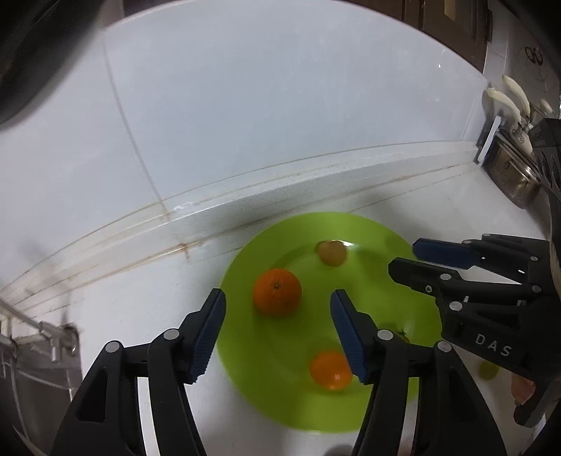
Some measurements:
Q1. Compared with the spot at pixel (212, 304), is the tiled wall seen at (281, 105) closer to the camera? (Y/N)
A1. N

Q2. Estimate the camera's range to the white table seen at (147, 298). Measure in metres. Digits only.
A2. 0.199

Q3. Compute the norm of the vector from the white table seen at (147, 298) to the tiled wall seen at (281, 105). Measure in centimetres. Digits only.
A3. 23.9

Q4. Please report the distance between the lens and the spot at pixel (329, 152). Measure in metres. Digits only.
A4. 0.238

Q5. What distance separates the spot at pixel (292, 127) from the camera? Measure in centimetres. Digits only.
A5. 19.5

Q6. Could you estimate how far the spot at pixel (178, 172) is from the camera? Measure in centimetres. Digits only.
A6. 18.4

